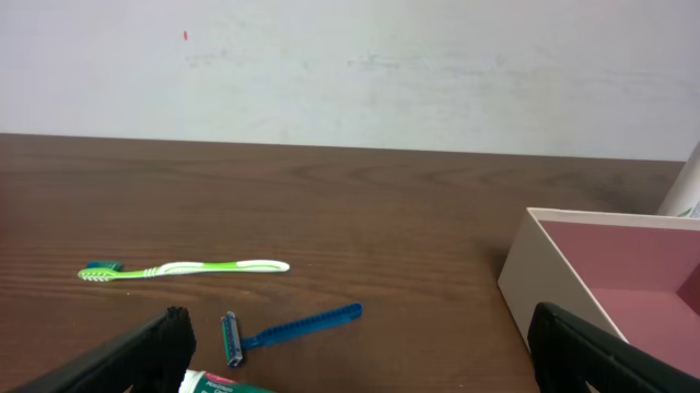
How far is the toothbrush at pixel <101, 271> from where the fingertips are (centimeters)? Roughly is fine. about 33 cm
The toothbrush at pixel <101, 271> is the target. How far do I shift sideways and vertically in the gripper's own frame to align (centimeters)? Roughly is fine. 23 cm to the left / 13 cm down
